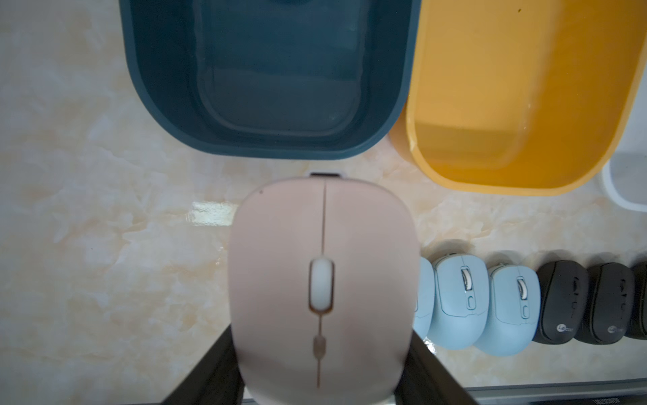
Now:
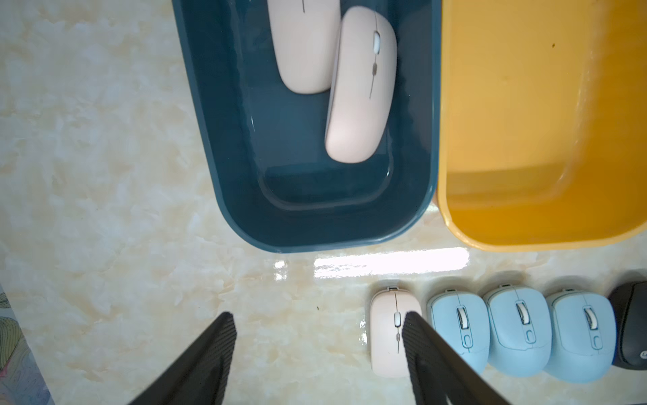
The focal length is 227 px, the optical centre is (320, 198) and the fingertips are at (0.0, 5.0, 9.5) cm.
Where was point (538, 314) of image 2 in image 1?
[479, 281]
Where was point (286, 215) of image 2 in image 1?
[230, 132]
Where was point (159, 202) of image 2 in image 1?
[49, 89]
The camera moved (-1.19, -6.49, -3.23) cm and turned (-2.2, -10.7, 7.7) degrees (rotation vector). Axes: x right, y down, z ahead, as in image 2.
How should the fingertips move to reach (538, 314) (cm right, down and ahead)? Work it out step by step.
Same point in image 1: (479, 281)
Lens distortion: small
With the camera's turn undone = (479, 281) rotated by (2.2, 10.7, -7.7) degrees = (561, 256)
Shift in y = 256 - 314 = -58 px
Pixels from centre = 256 - 198 = 58 px
Depth = (focal length × move down - pixels from centre × move ahead) / shift = (227 × (-6.49) - 58 × (-3.23)) / (-58) = (-1473.23 - (-187.34)) / (-58) = -1285.89 / (-58) = 22.2 cm
Right of the camera ≈ 21.4 cm
Down from the camera ≈ 10.7 cm
From the fingertips = (right, down, depth) - fingertips = (21.4, 10.7, 22.2) - (0.0, 5.0, 9.5) = (21.4, 5.7, 12.7) cm
Would closing now pinch that exact spot? no
